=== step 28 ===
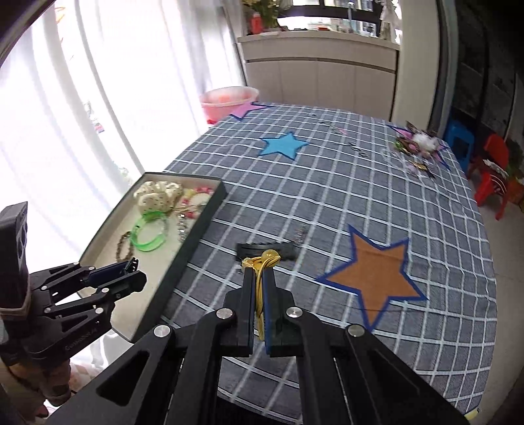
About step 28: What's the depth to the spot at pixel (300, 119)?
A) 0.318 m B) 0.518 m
B

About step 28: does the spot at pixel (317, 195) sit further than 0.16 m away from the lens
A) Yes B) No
A

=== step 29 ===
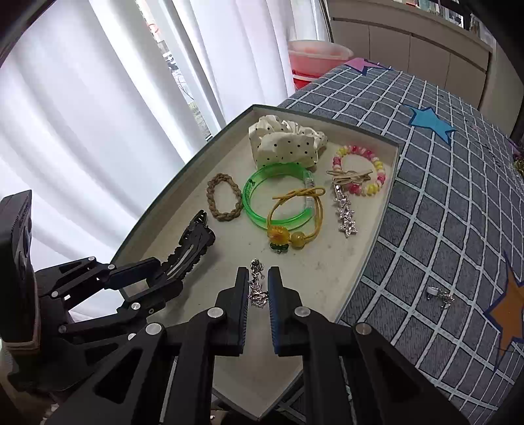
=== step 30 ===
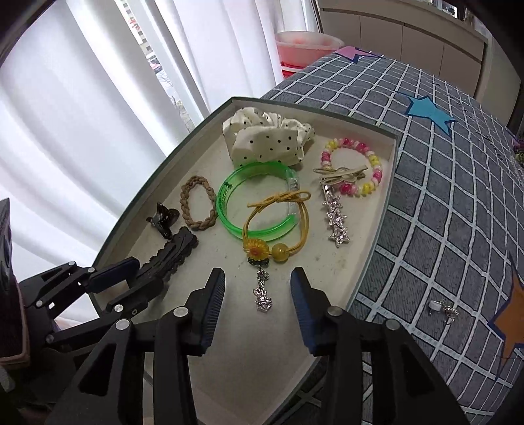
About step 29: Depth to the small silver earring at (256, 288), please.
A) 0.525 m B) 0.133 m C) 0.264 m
B

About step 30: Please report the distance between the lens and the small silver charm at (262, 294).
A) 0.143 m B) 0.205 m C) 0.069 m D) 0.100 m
A

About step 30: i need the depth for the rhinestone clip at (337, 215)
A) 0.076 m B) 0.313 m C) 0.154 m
C

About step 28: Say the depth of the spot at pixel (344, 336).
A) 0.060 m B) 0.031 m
A

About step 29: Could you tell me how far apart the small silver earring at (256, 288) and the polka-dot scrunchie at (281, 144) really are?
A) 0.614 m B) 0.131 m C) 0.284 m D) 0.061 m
B

